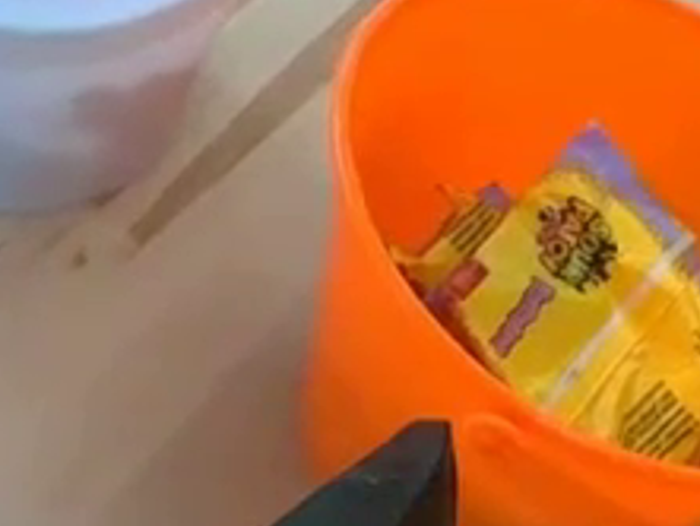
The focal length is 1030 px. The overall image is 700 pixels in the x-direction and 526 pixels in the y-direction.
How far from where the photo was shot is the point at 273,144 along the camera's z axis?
0.357 m

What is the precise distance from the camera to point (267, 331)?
12.28 inches

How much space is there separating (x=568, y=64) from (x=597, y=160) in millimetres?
32

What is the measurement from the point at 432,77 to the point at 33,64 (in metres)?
0.094

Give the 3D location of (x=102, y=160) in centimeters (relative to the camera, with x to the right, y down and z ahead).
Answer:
(-6.9, -2.9, 31.1)

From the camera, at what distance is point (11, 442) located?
0.274 metres

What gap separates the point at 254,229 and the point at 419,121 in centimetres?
8.6

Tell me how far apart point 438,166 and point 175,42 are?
7.4cm

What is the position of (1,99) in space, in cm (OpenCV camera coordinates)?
(-8.3, -4.0, 27.1)

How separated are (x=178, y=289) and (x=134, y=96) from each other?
0.058 meters

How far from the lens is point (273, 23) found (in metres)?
0.394

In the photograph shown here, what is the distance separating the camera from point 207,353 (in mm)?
303

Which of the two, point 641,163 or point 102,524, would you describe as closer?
point 102,524

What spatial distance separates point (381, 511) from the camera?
0.264 ft

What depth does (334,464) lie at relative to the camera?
0.270 metres

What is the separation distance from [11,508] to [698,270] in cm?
18.1

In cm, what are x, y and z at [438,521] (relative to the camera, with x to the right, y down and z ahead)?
(0.8, 2.2, 8.8)

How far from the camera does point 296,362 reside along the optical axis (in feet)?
1.008

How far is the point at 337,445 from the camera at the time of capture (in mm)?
258
